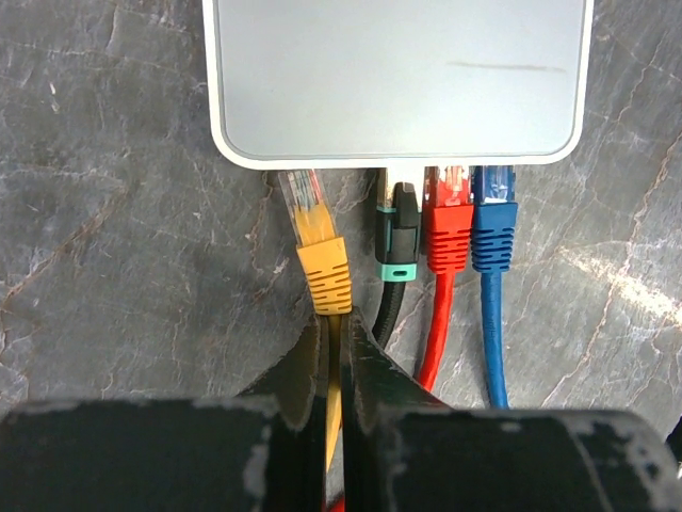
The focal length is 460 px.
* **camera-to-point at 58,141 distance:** 0.125m
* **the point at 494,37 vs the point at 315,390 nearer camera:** the point at 315,390
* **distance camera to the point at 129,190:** 0.132m
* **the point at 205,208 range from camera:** 0.137m
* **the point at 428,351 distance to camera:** 0.161m
